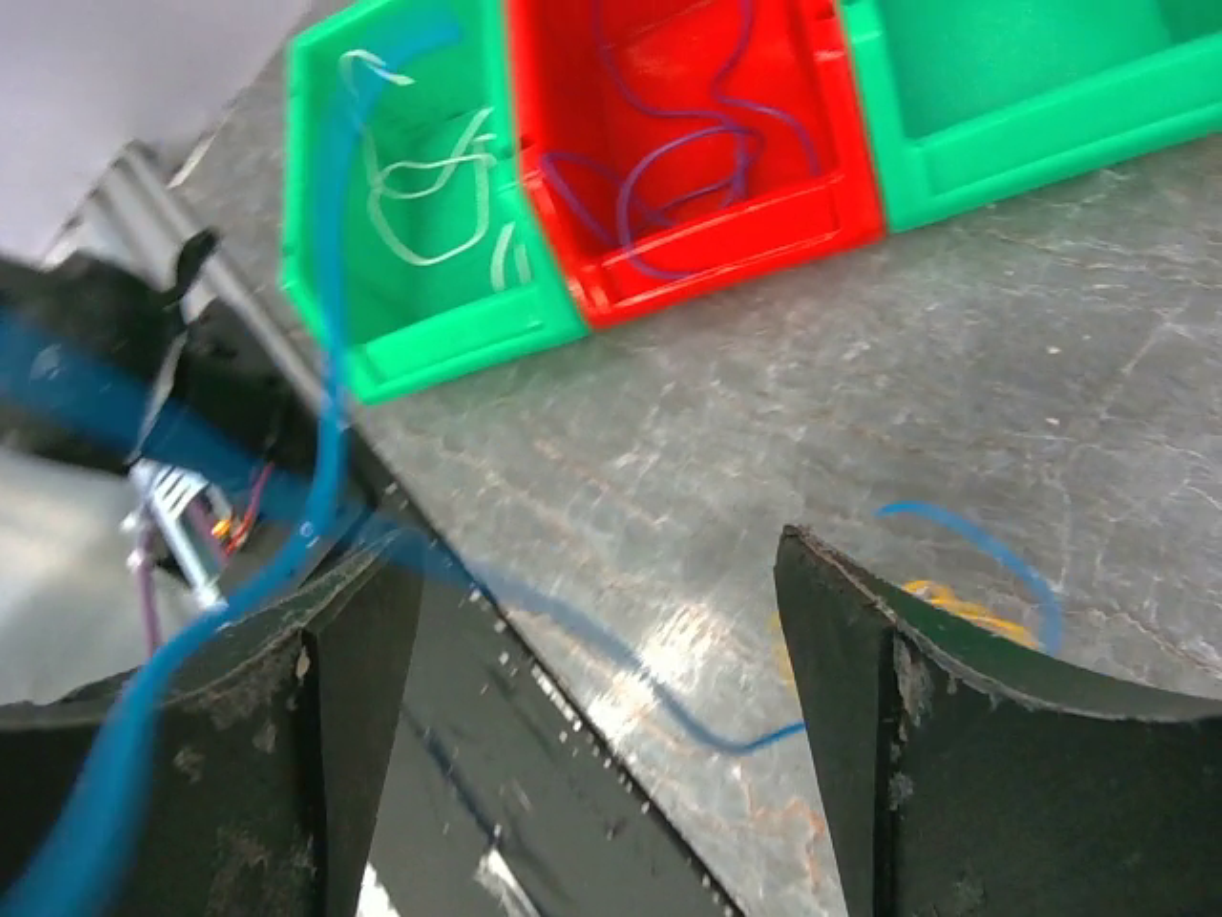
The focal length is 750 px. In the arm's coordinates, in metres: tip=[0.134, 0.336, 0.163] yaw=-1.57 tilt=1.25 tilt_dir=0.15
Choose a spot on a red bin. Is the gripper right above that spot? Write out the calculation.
Red bin: at (617, 77)
Going straight down, the gripper lands at: (769, 625)
Error right in the image ≈ -0.048 m
Error up in the image ≈ 0.265 m
Image right, in the arm's axes = (cos(yaw), sin(yaw)) = (cos(-1.57), sin(-1.57)) = (0.001, -1.000)
Image up, in the arm's axes = (-sin(yaw), cos(yaw)) = (1.000, 0.001)
Move = error right × image right + error up × image up = -0.048 × (0.001, -1.000) + 0.265 × (1.000, 0.001) = (0.265, 0.048) m
Goal = tip + move = (0.134, 0.336) + (0.265, 0.048) = (0.399, 0.384) m
Length of the move = √(0.265² + 0.048²) = 0.269 m
Lined up (within 0.02 m)? 0.269 ≥ 0.02, so no
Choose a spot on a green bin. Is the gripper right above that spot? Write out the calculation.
Green bin: at (455, 285)
Going straight down, the gripper lands at: (769, 625)
Error right in the image ≈ -0.142 m
Error up in the image ≈ 0.176 m
Image right, in the arm's axes = (cos(yaw), sin(yaw)) = (cos(-1.57), sin(-1.57)) = (0.001, -1.000)
Image up, in the arm's axes = (-sin(yaw), cos(yaw)) = (1.000, 0.001)
Move = error right × image right + error up × image up = -0.142 × (0.001, -1.000) + 0.176 × (1.000, 0.001) = (0.176, 0.142) m
Goal = tip + move = (0.134, 0.336) + (0.176, 0.142) = (0.310, 0.478) m
Length of the move = √(0.176² + 0.142²) = 0.226 m
Lined up (within 0.02 m)? 0.226 ≥ 0.02, so no
